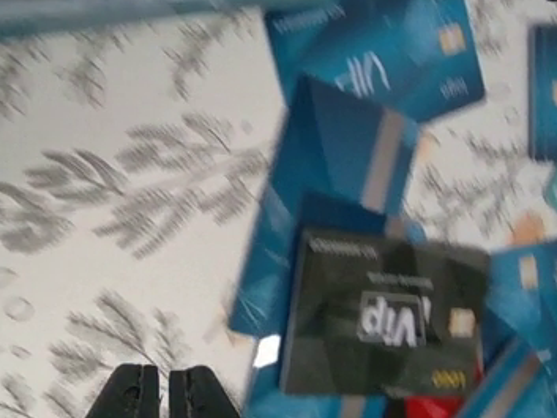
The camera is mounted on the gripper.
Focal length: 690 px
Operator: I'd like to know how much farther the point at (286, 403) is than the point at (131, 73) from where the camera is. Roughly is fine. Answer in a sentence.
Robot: Depth difference is 4 cm.
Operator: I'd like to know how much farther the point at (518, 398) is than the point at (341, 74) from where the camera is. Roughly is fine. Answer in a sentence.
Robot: Depth difference is 5 cm.
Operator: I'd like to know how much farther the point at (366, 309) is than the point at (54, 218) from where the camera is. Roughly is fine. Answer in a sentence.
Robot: Depth difference is 6 cm.
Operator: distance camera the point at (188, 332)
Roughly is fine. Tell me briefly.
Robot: 21 cm or so.
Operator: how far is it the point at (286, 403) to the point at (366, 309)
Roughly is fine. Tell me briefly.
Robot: Best guess: 4 cm.
